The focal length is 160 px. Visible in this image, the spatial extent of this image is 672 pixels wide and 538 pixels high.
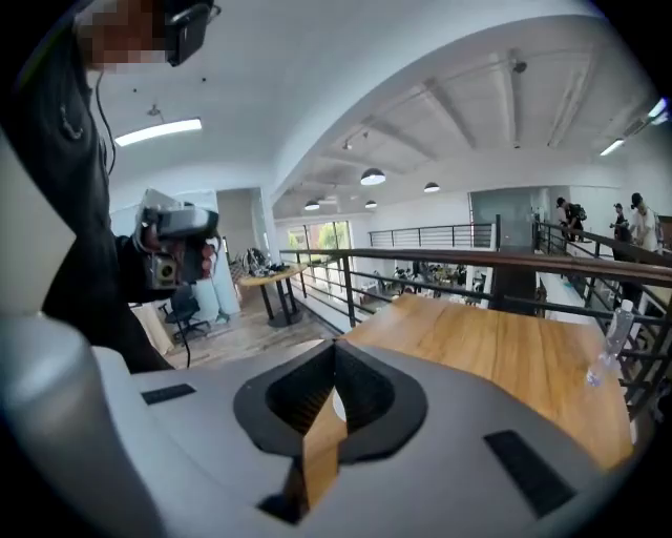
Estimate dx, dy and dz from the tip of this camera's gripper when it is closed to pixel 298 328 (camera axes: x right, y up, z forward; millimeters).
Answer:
(-430, -662, 1753)

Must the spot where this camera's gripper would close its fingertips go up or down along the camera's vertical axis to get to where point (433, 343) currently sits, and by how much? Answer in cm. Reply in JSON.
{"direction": "down", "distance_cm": 16.5}

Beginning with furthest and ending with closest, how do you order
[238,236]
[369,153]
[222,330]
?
[238,236] → [369,153] → [222,330]

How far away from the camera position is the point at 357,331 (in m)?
0.553

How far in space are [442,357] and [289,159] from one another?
239.3cm

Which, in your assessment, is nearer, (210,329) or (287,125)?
(287,125)

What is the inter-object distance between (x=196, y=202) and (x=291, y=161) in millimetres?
1741

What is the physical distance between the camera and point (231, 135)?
1.994 metres

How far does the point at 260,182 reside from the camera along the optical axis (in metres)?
2.492

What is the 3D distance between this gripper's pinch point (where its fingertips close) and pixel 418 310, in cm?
60.9

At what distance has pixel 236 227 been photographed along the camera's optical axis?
4.336 meters

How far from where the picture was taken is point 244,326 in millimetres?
2057

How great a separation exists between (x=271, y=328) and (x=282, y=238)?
404.6 centimetres

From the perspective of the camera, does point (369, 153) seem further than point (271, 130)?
Yes

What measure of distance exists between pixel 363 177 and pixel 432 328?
2.838 metres

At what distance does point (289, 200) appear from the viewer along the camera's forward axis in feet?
16.090

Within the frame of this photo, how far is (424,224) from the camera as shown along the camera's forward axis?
16.580ft

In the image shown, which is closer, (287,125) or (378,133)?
(287,125)

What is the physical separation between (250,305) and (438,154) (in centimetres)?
616.0

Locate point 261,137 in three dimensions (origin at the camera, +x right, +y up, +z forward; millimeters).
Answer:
(-1334, 2452, 2277)

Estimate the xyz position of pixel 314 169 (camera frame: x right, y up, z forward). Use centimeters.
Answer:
(-59.0, 297.4, 423.5)

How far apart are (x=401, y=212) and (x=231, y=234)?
5964 millimetres

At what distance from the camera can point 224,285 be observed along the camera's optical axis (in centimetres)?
239.0

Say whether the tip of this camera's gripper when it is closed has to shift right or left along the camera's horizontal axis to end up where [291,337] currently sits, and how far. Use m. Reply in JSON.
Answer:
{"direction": "left", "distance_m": 0.479}

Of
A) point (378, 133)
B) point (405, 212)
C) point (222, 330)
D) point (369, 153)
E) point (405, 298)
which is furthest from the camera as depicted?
point (405, 212)

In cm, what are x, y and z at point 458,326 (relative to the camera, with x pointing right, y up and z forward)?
(41.1, -18.6, 43.3)

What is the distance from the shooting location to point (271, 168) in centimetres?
249.8
